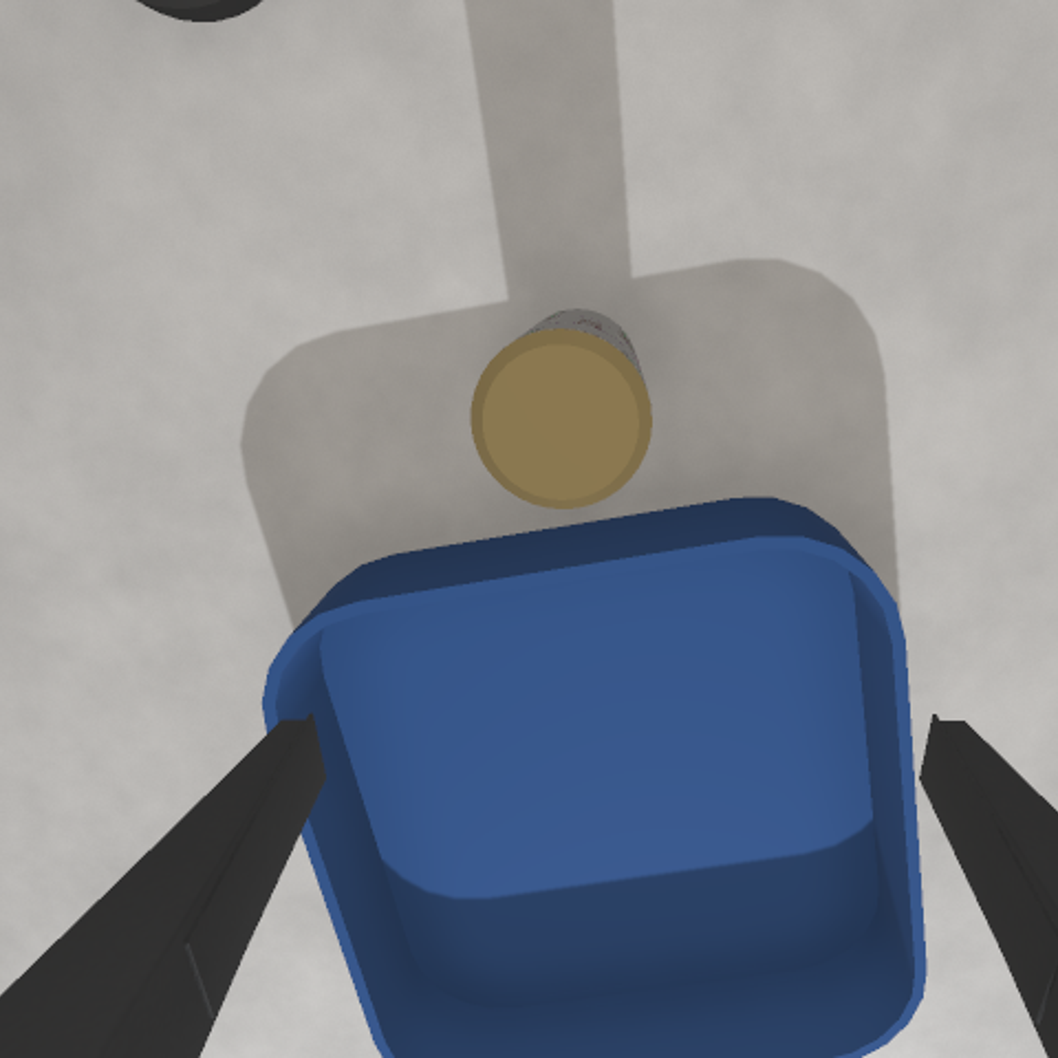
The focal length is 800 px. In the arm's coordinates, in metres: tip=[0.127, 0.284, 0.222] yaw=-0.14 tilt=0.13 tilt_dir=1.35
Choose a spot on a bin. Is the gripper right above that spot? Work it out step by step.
Bin: at (618, 790)
Spot straight below the gripper: (614, 434)
Gap right in the picture ≈ 0.002 m
Gap up in the picture ≈ -0.190 m
Picture right, in the arm's axes = (cos(yaw), sin(yaw)) = (cos(-0.14), sin(-0.14)) = (0.990, -0.140)
Picture up, in the arm's axes = (-sin(yaw), cos(yaw)) = (0.140, 0.990)
Move = gap right · picture right + gap up · picture up = 0.002 · (0.990, -0.140) + (-0.190) · (0.140, 0.990) = (-0.025, -0.188) m
New position = tip + move = (0.127, 0.284) + (-0.025, -0.188) = (0.102, 0.096) m
Distance to move = √((-0.025)² + (-0.188)²) = 0.190 m
Lined up (within 0.02 m)? 0.190 ≥ 0.02, so no
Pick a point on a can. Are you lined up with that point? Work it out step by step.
Can: at (563, 411)
Spot straight below the gripper: (614, 434)
Gap right in the picture ≈ -0.015 m
Gap up in the picture ≈ 0.032 m
Picture right, in the arm's axes = (cos(yaw), sin(yaw)) = (cos(-0.14), sin(-0.14)) = (0.990, -0.140)
Picture up, in the arm's axes = (-sin(yaw), cos(yaw)) = (0.140, 0.990)
Move = gap right · picture right + gap up · picture up = -0.015 · (0.990, -0.140) + 0.032 · (0.140, 0.990) = (-0.010, 0.034) m
New position = tip + move = (0.127, 0.284) + (-0.010, 0.034) = (0.117, 0.318) m
Distance to move = √((-0.010)² + 0.034²) = 0.035 m
Lined up (within 0.02 m)? 0.035 ≥ 0.02, so no
